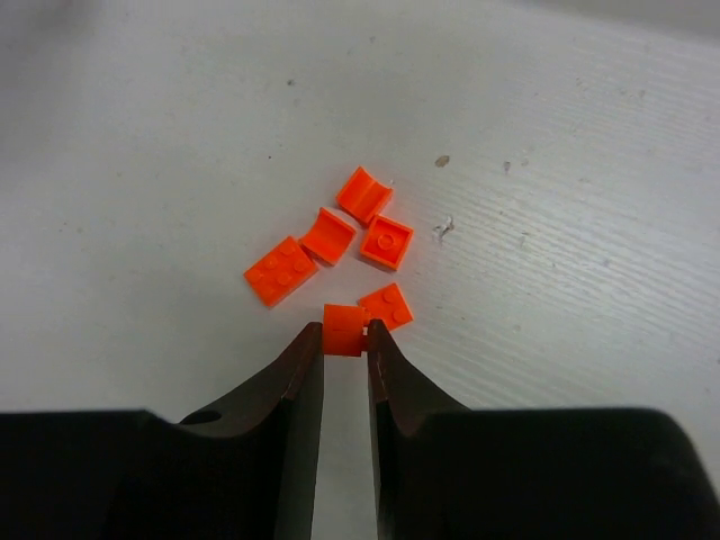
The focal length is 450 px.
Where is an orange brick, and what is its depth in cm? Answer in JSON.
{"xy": [386, 304], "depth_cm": 16.8}
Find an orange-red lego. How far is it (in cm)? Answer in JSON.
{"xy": [286, 267], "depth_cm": 16.7}
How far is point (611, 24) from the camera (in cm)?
17.0
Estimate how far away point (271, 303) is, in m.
0.166
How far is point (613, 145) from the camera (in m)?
0.167
